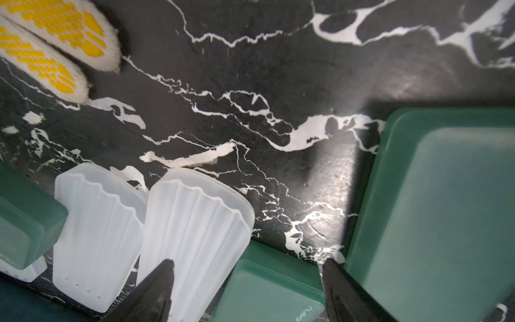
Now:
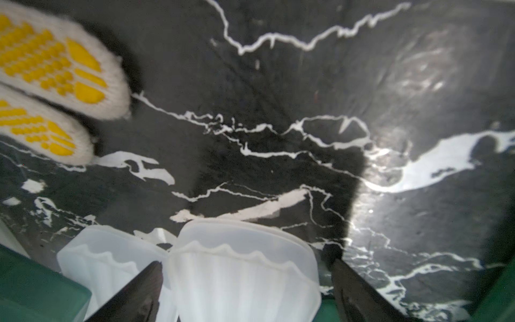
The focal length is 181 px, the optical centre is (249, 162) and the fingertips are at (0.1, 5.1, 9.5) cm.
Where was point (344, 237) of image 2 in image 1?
[260, 184]
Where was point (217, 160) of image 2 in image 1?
[176, 113]
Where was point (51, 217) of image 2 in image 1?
[42, 148]
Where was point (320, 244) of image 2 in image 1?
[244, 189]
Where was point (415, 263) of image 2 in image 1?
[306, 210]
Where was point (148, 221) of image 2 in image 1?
[122, 159]
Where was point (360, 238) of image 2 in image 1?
[270, 186]
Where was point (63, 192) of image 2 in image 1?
[57, 126]
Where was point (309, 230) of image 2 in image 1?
[236, 176]
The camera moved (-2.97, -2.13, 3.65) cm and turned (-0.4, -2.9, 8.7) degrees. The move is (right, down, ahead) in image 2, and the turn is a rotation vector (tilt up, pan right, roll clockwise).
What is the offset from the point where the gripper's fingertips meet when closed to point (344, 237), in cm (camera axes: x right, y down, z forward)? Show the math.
Same point in image 1: (260, 184)
Lens distortion: small
With the camera's turn undone = (260, 184) rotated by (0.4, 2.9, -8.7) degrees = (272, 180)
Disparity in x = 272 − 344 = -72 px
Pixels from centre = 272 − 249 = 23 px
Depth = (focal length × move right − pixels from centre × move ahead) / disparity = (181 × (-2.97) − 23 × 3.65) / (-72) = (-537.57 − 83.95) / (-72) = -621.52 / (-72) = 8.6 cm
Right of the camera ≈ 4.5 cm
Down from the camera ≈ 3.3 cm
Offset = (right, down, depth) − fingertips = (4.5, 3.3, 8.6) − (0.1, 5.1, 9.5) = (4.4, -1.8, -0.9) cm
Between the fingers? no
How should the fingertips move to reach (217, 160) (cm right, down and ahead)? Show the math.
Same point in image 1: (176, 113)
Lens distortion: small
With the camera's turn undone = (176, 113) rotated by (0.4, 2.9, -8.7) degrees = (180, 123)
Disparity in x = 180 − 217 = -37 px
Pixels from centre = 180 − 249 = -69 px
Depth = (focal length × move right − pixels from centre × move ahead) / disparity = (181 × (-2.97) − (-69) × 3.65) / (-37) = (-537.57 − (-251.85)) / (-37) = -285.72 / (-37) = 7.7 cm
Right of the camera = (x − centre x) × depth / focal length = (217 − 249) × 7.7 / 181 = -1.4 cm
Down from the camera = (y − centre y) × depth / focal length = (160 − 162) × 7.7 / 181 = -0.1 cm
Offset = (right, down, depth) − fingertips = (-1.4, -0.1, 7.7) − (0.1, 5.1, 9.5) = (-1.5, -5.2, -1.8) cm
Between the fingers? no
